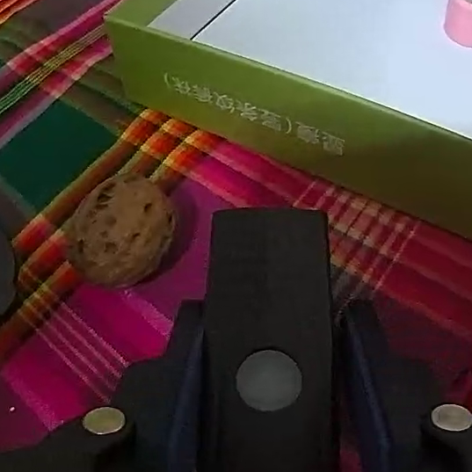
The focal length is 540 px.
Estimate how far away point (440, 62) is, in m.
0.187
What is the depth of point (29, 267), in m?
0.144
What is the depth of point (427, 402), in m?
0.084
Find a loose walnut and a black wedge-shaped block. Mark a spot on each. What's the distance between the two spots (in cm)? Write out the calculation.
Loose walnut: at (123, 231), depth: about 12.5 cm
Black wedge-shaped block: at (271, 339), depth: about 10.6 cm
Gap across the image: about 4.0 cm
Depth gap = 12.5 - 10.6 = 1.9 cm
Total distance = sqrt(gap across the image^2 + depth gap^2) = sqrt(4.0^2 + 1.9^2) = 4.4 cm
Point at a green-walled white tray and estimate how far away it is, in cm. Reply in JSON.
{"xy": [363, 137], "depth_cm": 13.3}
